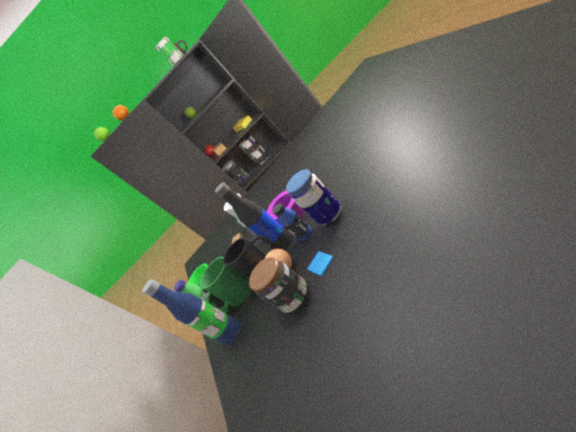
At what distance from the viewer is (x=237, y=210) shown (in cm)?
70.8

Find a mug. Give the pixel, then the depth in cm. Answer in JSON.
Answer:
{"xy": [246, 257], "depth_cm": 68.8}

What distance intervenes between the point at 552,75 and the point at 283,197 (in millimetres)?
631

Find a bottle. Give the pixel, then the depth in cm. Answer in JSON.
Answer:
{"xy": [195, 312], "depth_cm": 62.7}

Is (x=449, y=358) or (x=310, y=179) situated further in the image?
(x=310, y=179)

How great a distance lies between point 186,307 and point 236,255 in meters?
0.18

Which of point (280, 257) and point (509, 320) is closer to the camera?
point (509, 320)

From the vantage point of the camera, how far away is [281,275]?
1.908 ft

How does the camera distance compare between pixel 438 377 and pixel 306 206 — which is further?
pixel 306 206

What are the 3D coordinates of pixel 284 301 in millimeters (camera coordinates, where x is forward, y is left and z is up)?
(593, 6, -171)

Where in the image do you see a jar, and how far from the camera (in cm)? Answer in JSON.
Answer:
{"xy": [278, 284], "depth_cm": 57.4}

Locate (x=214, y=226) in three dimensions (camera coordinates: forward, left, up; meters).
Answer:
(1.824, 0.449, -0.063)

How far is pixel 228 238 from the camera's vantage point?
105.6 cm

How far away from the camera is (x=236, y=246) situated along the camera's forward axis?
29.55 inches

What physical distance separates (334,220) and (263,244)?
0.838ft

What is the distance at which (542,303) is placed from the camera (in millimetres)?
351

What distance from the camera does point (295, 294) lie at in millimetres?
598

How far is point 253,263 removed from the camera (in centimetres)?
70.0

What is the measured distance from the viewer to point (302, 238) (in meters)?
0.74

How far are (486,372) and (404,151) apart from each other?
48.8 centimetres
